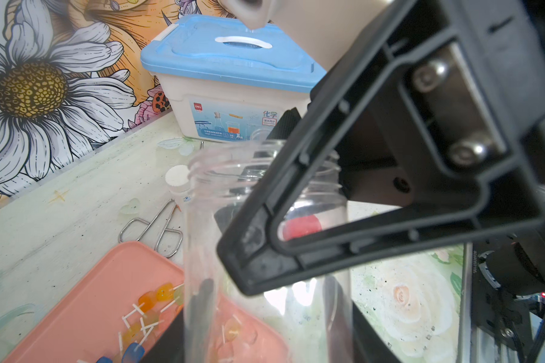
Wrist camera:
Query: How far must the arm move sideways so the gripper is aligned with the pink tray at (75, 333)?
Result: 25.0 centimetres to the left.
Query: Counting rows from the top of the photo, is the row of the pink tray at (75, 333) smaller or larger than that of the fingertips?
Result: Larger.
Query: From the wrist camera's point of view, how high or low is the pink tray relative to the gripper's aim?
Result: 20.0 centimetres down.
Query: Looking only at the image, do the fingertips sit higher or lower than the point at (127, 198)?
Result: Lower.
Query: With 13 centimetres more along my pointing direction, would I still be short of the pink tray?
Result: No.
